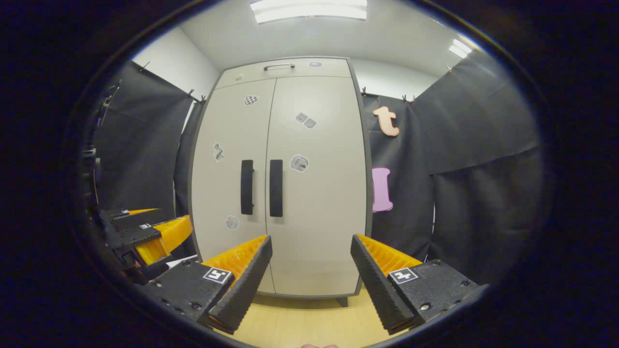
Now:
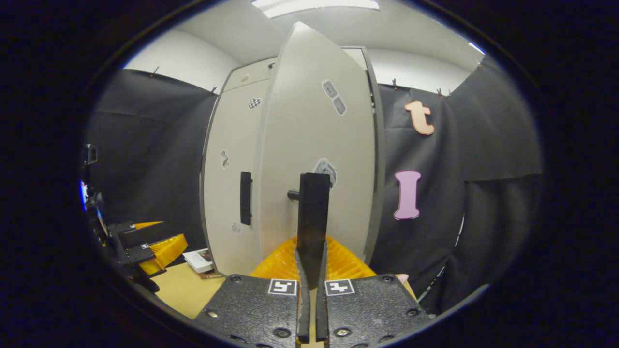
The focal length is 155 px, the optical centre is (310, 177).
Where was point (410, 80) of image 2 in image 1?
[379, 88]
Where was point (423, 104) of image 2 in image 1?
[389, 109]
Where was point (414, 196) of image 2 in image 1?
[386, 190]
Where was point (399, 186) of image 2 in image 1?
[373, 182]
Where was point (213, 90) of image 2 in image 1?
[191, 92]
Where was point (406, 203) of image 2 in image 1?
[380, 197]
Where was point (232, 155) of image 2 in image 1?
[227, 148]
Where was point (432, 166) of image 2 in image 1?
[399, 163]
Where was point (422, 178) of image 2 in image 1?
[392, 173]
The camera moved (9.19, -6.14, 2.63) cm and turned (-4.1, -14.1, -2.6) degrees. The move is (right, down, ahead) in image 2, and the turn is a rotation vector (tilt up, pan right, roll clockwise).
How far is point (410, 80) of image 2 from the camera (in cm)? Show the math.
In image 1: (379, 88)
Lens distortion: too large to triangulate
Depth ≈ 74.1 cm
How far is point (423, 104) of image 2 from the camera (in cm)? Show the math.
In image 1: (389, 109)
Lens distortion: too large to triangulate
Depth ≈ 72.1 cm
